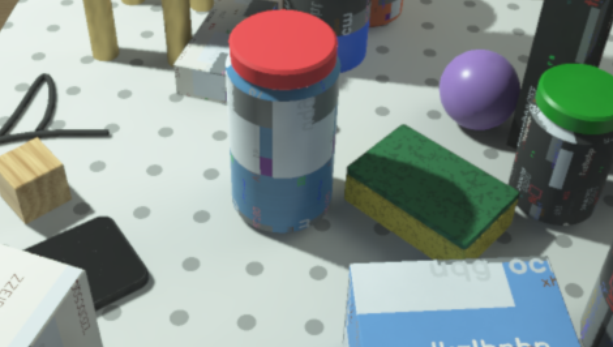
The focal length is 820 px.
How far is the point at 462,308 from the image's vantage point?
1.450ft

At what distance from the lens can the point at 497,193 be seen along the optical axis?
56.4 centimetres

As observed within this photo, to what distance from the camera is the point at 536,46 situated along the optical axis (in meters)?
0.577

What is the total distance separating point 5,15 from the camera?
6.092ft

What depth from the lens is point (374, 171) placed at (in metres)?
0.576

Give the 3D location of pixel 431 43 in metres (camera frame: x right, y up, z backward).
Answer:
(0.114, 0.119, -0.743)

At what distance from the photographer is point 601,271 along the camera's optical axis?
48.7 cm

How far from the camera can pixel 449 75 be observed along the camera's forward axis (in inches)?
24.89

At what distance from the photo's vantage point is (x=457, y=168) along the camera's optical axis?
580 mm

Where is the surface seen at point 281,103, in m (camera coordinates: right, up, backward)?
(-0.015, 0.042, -0.489)

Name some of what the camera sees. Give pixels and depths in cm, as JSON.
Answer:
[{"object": "jar", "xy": [282, 119], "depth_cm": 49.8}]
